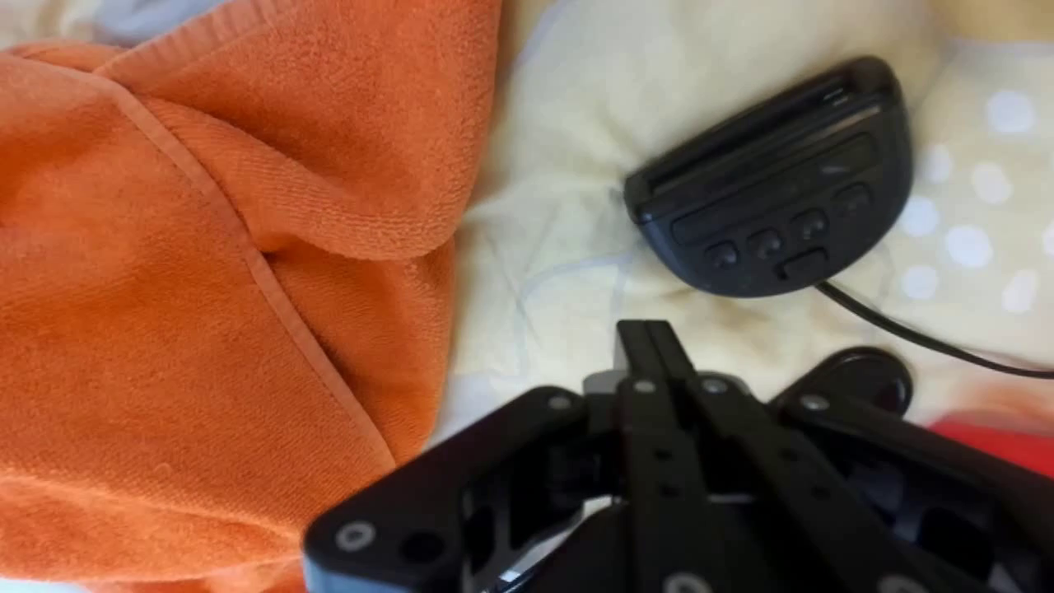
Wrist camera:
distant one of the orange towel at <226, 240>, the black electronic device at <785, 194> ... orange towel
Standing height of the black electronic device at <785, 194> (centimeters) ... 3.0
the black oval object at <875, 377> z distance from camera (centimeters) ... 25.9
